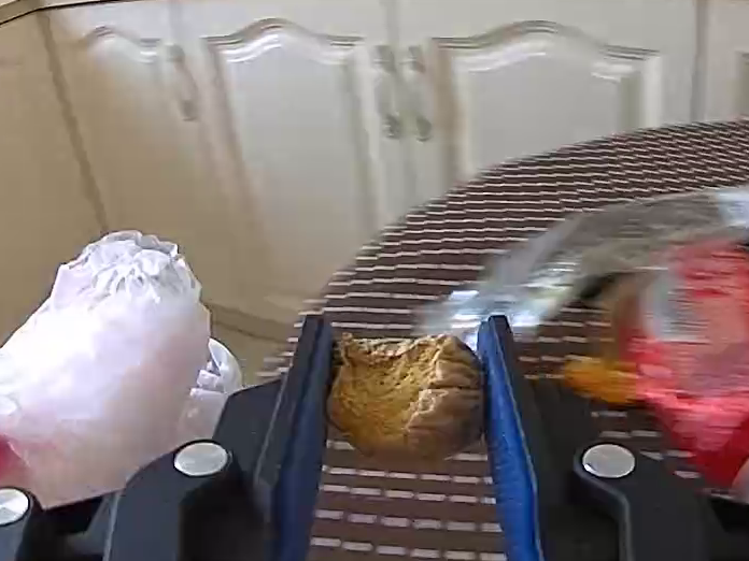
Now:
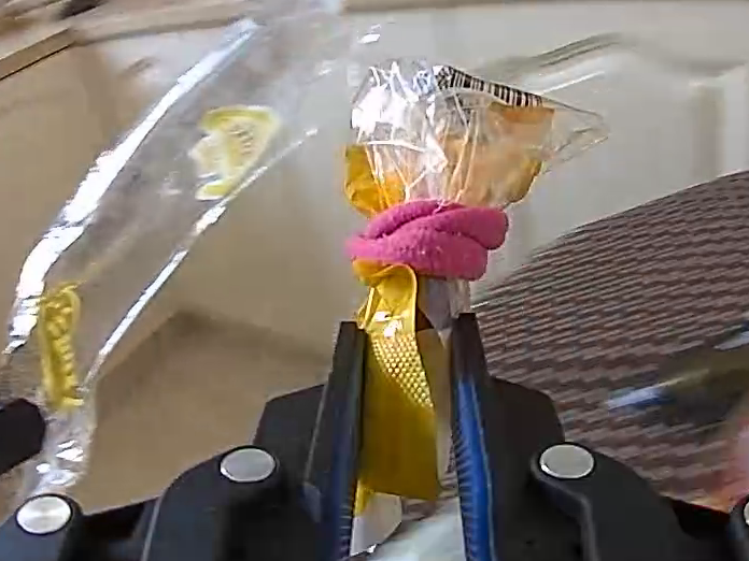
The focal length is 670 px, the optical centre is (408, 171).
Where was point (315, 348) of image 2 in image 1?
[250, 318]
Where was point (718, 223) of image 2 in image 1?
[624, 165]
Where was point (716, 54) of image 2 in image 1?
[639, 42]
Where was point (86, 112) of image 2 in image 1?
[44, 74]
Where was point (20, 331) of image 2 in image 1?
moved
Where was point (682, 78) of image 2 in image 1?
[605, 62]
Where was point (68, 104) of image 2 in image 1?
[27, 66]
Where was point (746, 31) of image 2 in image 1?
[669, 22]
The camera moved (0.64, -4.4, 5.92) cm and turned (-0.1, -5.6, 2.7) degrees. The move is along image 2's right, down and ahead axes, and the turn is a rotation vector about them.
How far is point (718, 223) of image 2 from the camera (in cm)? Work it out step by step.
In image 1: (624, 165)
Lens distortion: too large to triangulate
Depth by eye ~ 36.8 cm
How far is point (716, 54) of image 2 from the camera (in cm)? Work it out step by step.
In image 1: (639, 42)
Lens distortion: too large to triangulate
Depth by eye ~ 67.4 cm
